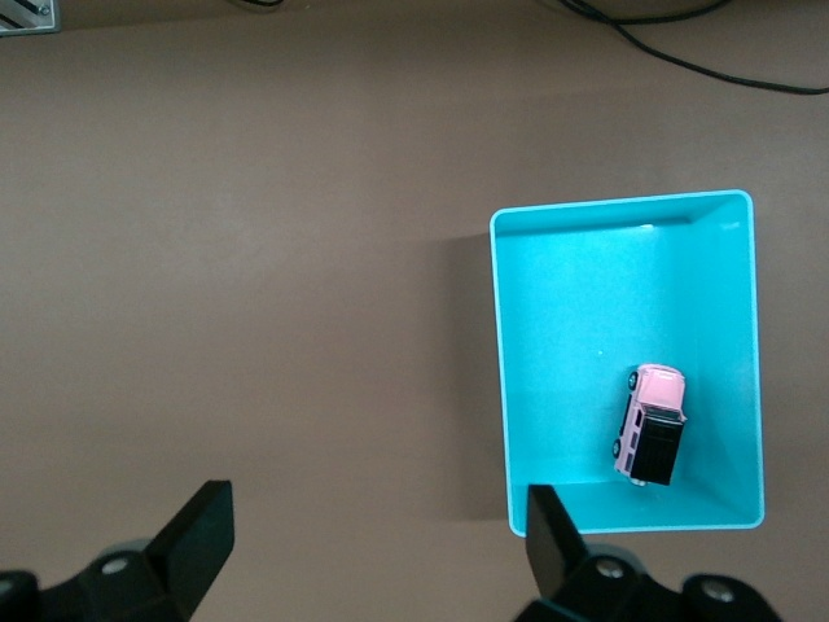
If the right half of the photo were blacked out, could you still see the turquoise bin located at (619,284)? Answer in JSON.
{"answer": "no"}
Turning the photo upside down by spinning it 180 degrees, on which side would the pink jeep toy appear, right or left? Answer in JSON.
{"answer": "left"}
